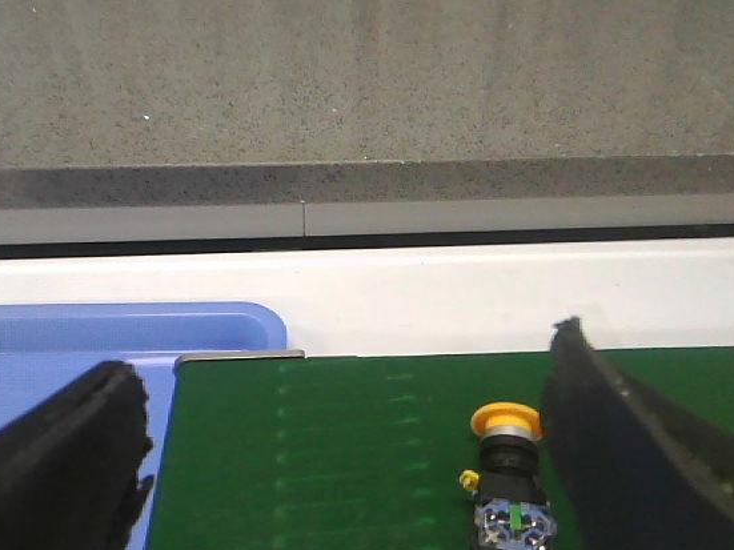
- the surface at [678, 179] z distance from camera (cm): 54.2
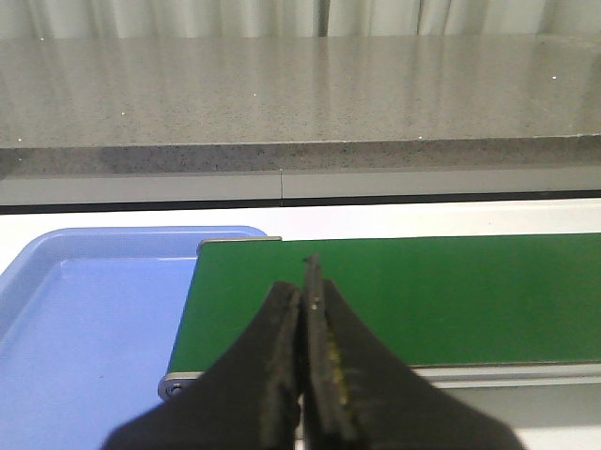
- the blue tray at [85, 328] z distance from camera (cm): 43.4
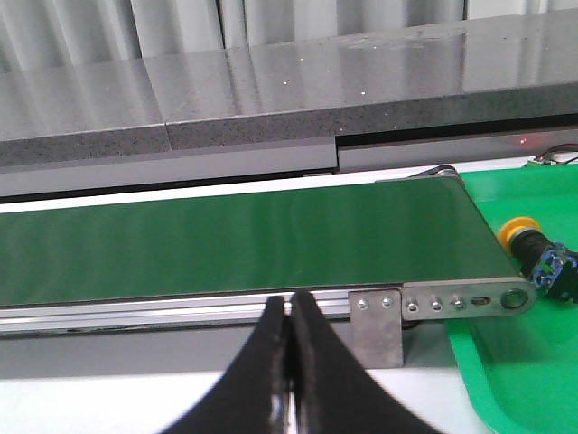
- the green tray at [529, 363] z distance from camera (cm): 30.0
